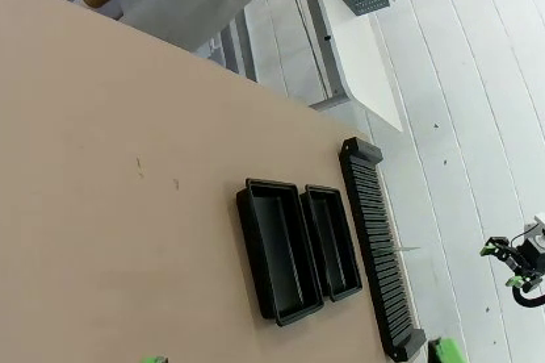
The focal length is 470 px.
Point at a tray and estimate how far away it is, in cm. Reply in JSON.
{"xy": [269, 243], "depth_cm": 64.4}
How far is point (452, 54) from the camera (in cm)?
206.7
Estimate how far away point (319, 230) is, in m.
0.793
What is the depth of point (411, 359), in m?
0.997
